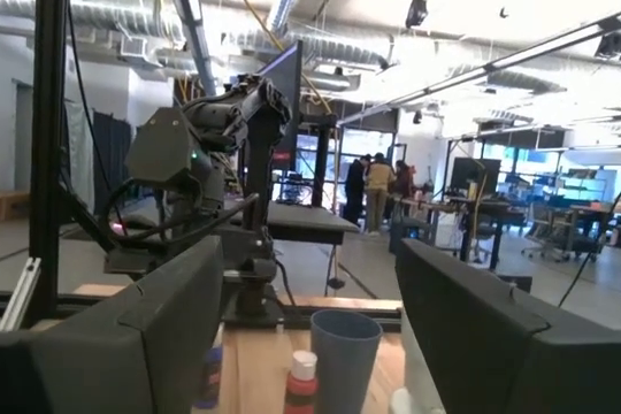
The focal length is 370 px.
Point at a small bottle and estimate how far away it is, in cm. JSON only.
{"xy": [300, 378], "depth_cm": 39.8}
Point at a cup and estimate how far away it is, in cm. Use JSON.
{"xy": [354, 349], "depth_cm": 40.1}
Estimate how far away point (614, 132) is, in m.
5.141
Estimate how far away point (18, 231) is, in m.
4.251
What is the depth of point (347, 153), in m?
5.355
